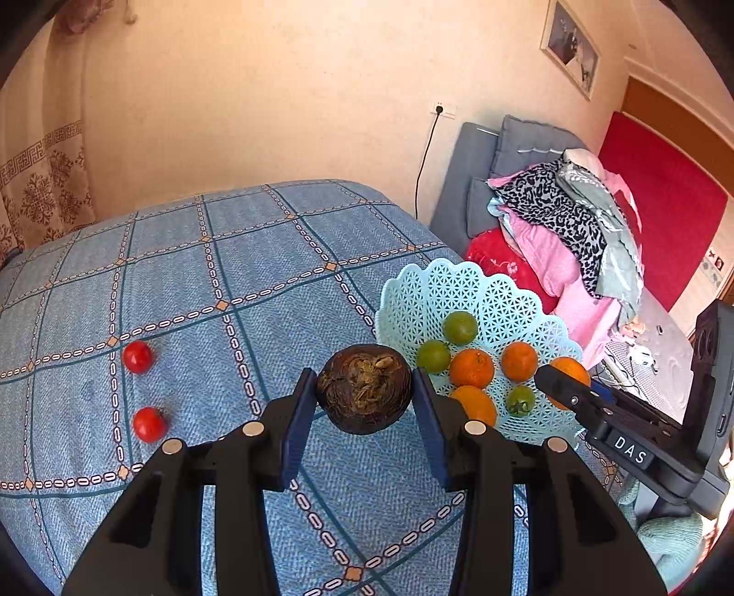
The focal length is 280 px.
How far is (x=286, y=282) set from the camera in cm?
28.9

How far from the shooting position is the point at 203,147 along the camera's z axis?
779 mm

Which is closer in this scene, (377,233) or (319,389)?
(319,389)

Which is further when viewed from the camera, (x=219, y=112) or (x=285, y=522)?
(x=219, y=112)

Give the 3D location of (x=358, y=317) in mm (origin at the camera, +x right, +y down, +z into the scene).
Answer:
(-6, 15, 276)

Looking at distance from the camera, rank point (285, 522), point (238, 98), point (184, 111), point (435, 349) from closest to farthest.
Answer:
point (285, 522) < point (435, 349) < point (184, 111) < point (238, 98)

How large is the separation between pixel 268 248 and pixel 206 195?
21.7 cm

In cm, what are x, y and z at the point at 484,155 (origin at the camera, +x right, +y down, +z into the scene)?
(65.4, -80.1, 128.2)

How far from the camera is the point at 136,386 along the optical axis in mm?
171

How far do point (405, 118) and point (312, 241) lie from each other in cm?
109.2

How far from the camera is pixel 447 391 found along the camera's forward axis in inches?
8.83

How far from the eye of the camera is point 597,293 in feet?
2.77

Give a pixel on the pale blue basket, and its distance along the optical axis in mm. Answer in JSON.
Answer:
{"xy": [413, 294], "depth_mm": 263}

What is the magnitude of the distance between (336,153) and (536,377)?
1158 millimetres

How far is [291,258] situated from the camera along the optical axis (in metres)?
0.32

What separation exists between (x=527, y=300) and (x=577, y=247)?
0.99 m

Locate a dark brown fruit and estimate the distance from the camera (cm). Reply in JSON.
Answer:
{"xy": [364, 388], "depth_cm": 10.5}

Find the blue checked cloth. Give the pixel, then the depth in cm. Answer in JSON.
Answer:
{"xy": [206, 275], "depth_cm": 27.3}

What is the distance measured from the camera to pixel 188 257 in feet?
0.95

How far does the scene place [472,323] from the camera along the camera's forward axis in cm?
25.5
